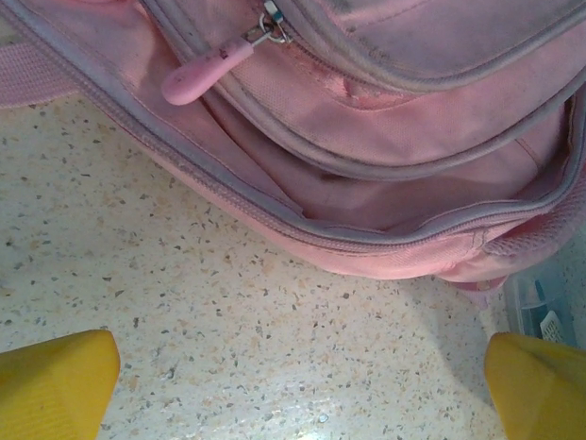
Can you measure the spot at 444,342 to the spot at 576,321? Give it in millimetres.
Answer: 135 mm
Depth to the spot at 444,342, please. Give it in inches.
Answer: 8.8 in
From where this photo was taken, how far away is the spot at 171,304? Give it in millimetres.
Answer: 162 mm
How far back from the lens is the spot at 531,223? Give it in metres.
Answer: 0.178 m
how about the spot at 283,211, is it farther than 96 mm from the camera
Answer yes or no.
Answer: yes
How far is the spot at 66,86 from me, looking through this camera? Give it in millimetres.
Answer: 150 mm
